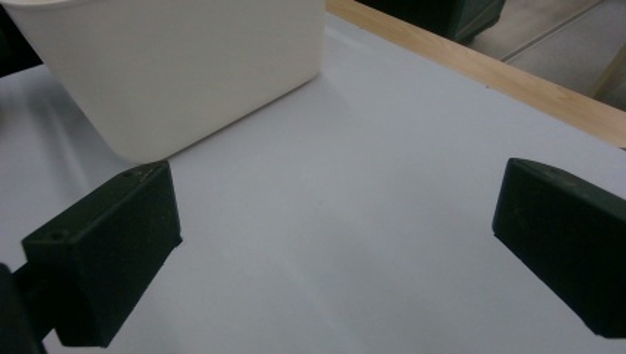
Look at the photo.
Tell me if the spot at (374, 31) is beyond 0.3 m from the camera. (yes/no)

Yes.

distance from camera to the spot at (366, 46) in metres? Just the number.

0.438

Is the spot at (197, 143) in front of the spot at (173, 108), as seen from the camera? (yes/no)

No.

Could you tell me how far apart the spot at (563, 152) and the spot at (173, 108) really are in metres? Just the number.

0.353

How far from the camera would you say the spot at (228, 210) is in metres? Just the number.

0.265

